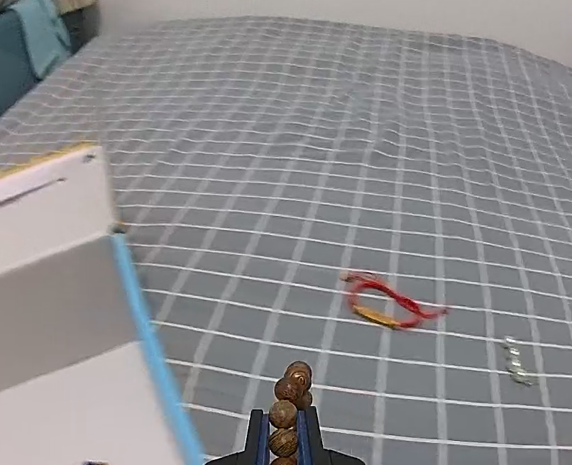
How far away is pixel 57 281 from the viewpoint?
0.934 ft

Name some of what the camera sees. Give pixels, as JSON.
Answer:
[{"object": "wooden bead bracelet", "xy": [289, 459]}]

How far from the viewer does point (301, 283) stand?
42.1 cm

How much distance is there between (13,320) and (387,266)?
35.3 centimetres

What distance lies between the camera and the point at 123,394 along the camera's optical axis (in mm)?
316

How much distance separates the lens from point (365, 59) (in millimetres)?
928

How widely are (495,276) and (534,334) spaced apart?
0.08m

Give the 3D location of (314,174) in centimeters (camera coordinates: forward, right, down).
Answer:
(58.9, 3.8, -7.8)

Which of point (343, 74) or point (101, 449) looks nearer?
point (101, 449)

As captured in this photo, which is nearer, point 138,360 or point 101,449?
point 101,449

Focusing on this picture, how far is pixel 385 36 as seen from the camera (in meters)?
1.00

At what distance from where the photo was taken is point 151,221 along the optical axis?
509 millimetres

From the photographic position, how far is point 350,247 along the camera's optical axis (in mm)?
468

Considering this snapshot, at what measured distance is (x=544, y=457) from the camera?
0.27 meters

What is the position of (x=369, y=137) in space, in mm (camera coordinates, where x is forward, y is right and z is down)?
(684, 132, -156)

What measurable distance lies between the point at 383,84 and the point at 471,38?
37.7 cm

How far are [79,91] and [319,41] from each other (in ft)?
1.83

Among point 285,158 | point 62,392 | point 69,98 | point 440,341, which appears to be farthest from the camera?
point 69,98
